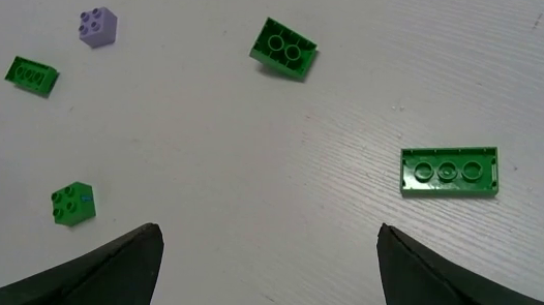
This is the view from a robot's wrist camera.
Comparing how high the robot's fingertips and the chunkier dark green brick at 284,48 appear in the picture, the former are lower.
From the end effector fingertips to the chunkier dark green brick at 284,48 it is 237 millimetres.
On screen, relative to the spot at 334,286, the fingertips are higher.
